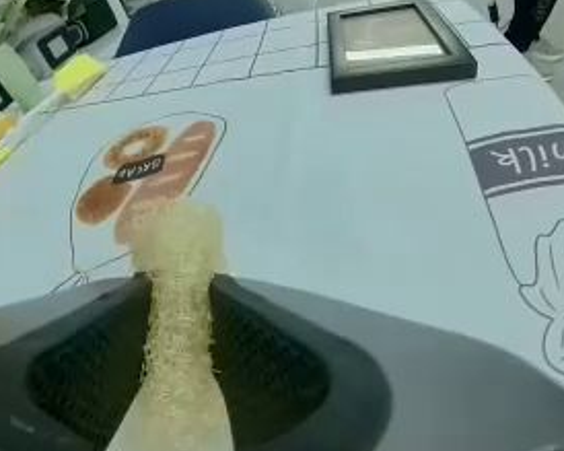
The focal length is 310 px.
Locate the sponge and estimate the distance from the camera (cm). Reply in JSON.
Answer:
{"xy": [178, 303], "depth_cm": 10.7}

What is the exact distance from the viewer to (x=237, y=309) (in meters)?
0.10

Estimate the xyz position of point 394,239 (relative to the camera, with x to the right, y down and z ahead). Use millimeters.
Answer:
(55, 8, 163)

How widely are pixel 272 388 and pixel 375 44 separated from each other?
0.27 meters

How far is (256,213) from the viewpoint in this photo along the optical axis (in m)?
0.19

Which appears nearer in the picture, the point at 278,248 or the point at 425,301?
the point at 425,301

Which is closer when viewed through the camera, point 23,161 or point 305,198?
point 305,198

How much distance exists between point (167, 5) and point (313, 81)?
1.233ft

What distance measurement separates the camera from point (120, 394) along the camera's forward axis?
90 millimetres

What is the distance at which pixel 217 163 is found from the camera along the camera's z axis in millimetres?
218

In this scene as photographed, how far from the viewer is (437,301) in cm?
14.2

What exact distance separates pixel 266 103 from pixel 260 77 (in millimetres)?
50

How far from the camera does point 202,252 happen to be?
0.11 m

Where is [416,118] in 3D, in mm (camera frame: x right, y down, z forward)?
(94, -66, 206)

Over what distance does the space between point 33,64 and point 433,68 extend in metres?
1.32

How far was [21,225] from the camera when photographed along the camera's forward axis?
0.705ft

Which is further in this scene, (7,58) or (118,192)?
(7,58)

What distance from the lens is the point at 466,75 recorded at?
0.21 metres
